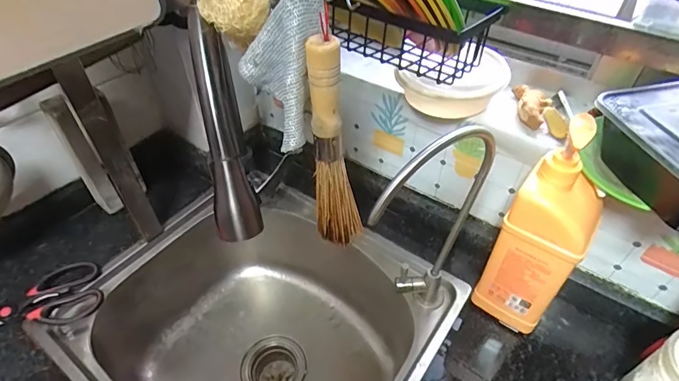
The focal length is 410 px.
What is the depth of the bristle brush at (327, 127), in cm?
42.4
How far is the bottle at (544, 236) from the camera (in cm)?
46.1
